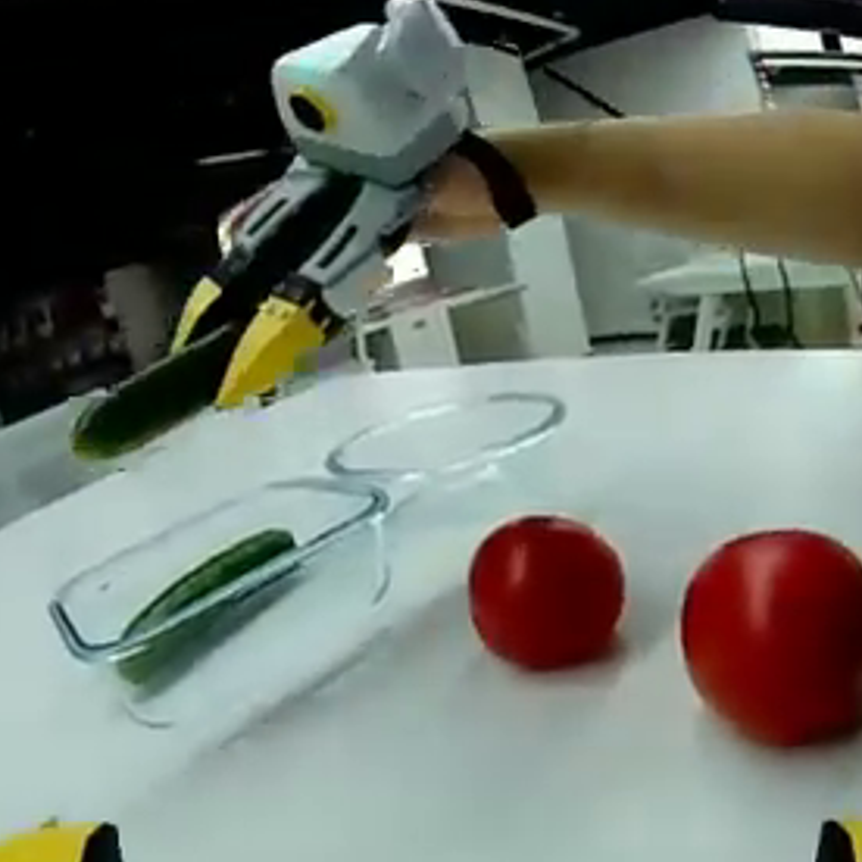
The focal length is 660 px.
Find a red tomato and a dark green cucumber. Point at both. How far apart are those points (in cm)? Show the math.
Red tomato: at (544, 573), depth ~ 26.3 cm
Dark green cucumber: at (176, 385), depth ~ 27.6 cm
Offset across the image ~ 18.1 cm
Depth offset = 27.6 - 26.3 = 1.3 cm
Distance = sqrt(offset across the image**2 + depth offset**2) = sqrt(18.1**2 + 1.3**2) = 18.1 cm
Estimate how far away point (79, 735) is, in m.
0.30
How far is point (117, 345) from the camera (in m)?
3.65
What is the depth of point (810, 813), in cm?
17.0
